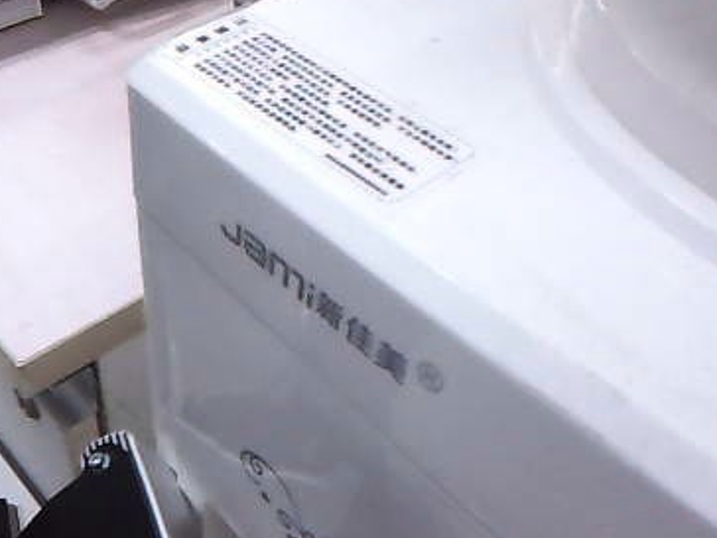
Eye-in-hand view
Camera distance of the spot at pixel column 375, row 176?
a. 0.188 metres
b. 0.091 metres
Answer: a
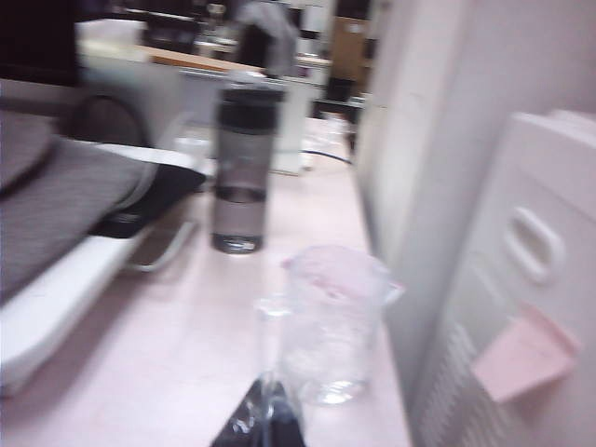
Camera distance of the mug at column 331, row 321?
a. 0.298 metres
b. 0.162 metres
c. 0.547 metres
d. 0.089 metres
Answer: a
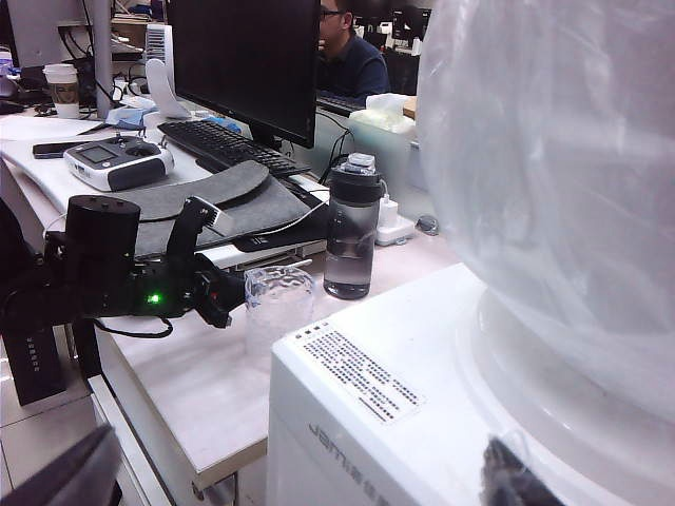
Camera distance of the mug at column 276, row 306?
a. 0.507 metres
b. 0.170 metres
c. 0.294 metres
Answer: a
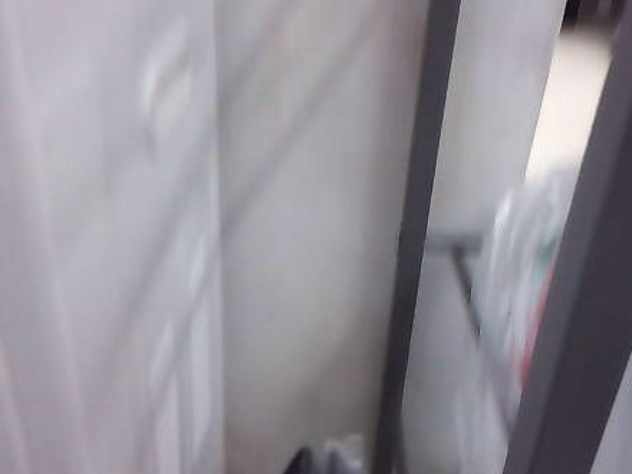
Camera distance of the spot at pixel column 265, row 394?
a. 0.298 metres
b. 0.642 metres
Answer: b
